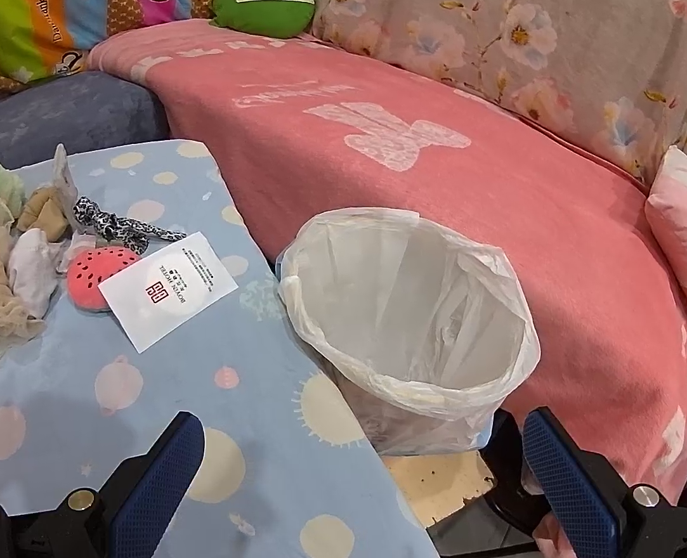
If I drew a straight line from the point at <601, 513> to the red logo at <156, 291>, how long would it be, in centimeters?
32

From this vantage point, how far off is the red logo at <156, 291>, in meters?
0.30

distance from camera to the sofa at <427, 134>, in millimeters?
637

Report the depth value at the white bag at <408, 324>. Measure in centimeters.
51

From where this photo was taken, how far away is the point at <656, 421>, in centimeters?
32

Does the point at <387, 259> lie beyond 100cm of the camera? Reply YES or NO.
NO

